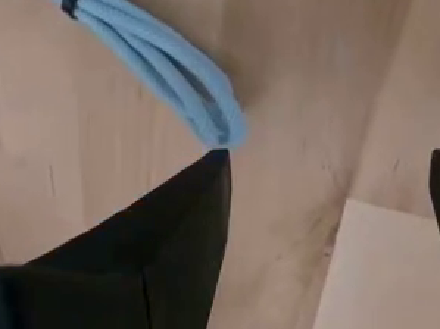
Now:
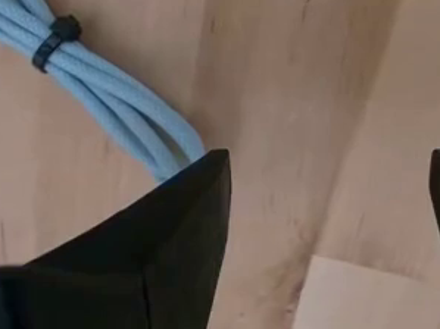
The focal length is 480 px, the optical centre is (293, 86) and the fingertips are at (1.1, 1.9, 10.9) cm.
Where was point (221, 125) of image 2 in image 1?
[250, 66]
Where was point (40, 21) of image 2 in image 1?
out of view
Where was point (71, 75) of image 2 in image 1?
[100, 20]
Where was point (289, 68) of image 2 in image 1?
[317, 4]
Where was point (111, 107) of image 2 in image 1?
[140, 52]
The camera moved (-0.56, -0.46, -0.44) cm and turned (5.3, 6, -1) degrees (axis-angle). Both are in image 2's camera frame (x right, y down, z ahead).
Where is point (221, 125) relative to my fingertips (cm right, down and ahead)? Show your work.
Match in image 1: (250, 66)
Lens distortion: small
Corrected for the turn = (250, 66) rotated by (-5.3, -6, 1) degrees = (199, 109)
Shift in x = 199 - 221 = -22 px
Pixels from centre = 199 - 293 = -94 px
Depth = (focal length × move right - pixels from centre × move ahead) / shift = (480 × (-0.56) - (-94) × (-0.44)) / (-22) = (-268.8 - 41.36) / (-22) = -310.16 / (-22) = 14.1 cm
Right of the camera = (x - centre x) × depth / focal length = (221 - 293) × 14.1 / 480 = -2.1 cm
Down from the camera = (y - centre y) × depth / focal length = (125 - 86) × 14.1 / 480 = 1.1 cm
Offset = (right, down, depth) - fingertips = (-2.1, 1.1, 14.1) - (1.1, 1.9, 10.9) = (-3.2, -0.8, 3.2) cm
Would the fingertips close on that exact spot? no
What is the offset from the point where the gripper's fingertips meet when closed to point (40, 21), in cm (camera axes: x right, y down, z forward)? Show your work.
Match in image 1: out of view, so can't triangulate
Estimated depth ≈ 12.5 cm
Right of the camera = (x - centre x) × depth / focal length = (40 - 293) × 12.5 / 480 = -6.6 cm
Down from the camera = (y - centre y) × depth / focal length = (21 - 86) × 12.5 / 480 = -1.7 cm
Offset = (right, down, depth) - fingertips = (-6.6, -1.7, 12.5) - (1.1, 1.9, 10.9) = (-7.7, -3.6, 1.6) cm
Would the fingertips close on that exact spot? no
